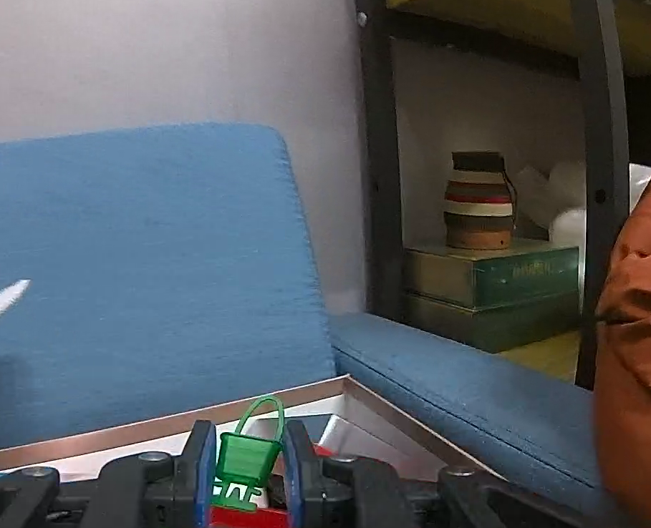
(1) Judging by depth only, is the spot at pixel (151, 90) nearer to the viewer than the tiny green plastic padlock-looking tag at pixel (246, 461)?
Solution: no
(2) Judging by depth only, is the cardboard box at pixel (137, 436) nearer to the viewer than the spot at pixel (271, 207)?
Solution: yes
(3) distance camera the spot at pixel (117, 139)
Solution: 40 centimeters
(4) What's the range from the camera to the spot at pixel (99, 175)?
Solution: 38 centimeters
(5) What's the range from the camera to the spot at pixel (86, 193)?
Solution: 37 centimeters
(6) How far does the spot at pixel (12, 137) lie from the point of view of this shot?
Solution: 41 centimeters
